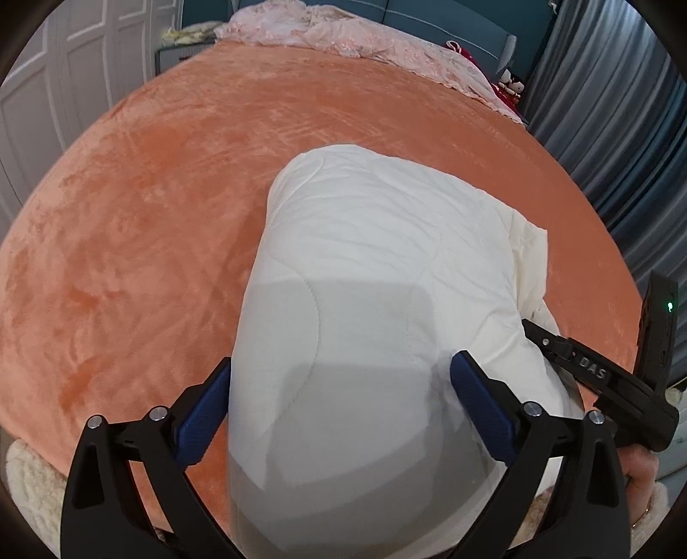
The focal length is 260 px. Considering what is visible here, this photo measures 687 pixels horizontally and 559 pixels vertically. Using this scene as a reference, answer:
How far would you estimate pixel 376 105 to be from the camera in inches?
20.66

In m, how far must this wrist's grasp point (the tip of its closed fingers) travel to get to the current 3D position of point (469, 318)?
0.07

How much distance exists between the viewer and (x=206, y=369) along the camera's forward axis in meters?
0.17

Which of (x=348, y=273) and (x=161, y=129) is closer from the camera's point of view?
(x=348, y=273)

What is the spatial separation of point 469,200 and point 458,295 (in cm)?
10.5

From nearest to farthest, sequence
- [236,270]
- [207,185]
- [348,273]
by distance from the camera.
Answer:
[348,273] < [236,270] < [207,185]

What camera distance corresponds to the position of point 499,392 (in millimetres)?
76

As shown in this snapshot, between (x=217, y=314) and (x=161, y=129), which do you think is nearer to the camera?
(x=217, y=314)

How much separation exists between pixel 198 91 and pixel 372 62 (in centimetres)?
89.9

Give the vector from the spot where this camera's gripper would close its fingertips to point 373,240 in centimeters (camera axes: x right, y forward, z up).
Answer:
(1.6, 0.8, 5.6)

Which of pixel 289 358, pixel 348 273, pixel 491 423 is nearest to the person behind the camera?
pixel 491 423

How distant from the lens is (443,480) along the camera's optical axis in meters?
0.08

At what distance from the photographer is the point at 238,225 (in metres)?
0.24

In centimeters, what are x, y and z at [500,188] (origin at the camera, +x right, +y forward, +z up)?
(32.0, 45.0, 18.6)

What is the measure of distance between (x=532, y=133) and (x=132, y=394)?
243.8cm

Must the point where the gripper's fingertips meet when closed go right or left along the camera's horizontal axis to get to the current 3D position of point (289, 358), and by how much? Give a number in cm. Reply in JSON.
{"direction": "left", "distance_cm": 2.2}

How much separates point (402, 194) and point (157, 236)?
0.23 metres

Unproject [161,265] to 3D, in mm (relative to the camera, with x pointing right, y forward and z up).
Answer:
(-166, 199, 13)

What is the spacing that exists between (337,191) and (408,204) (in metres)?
0.05

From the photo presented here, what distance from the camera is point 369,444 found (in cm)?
8.9

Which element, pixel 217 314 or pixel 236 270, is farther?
pixel 236 270

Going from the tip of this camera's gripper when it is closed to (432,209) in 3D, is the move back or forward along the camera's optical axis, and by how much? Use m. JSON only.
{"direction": "forward", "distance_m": 0.042}

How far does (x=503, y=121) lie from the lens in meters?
0.96

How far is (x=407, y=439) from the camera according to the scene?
92 mm

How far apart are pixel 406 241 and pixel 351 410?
0.09 m

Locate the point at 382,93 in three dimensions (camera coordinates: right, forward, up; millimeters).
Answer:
(106, 598, 514)

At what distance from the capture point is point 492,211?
0.676ft
